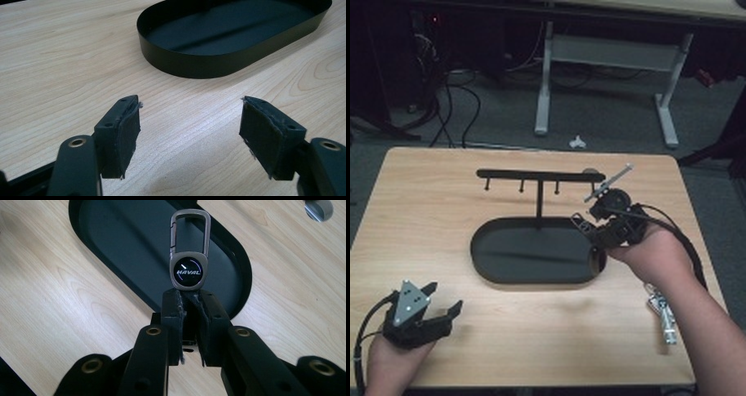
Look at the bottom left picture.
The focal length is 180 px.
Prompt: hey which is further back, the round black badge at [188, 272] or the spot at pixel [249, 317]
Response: The spot at pixel [249, 317], by depth.

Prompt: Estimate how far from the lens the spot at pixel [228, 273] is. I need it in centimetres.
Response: About 27.4 cm.

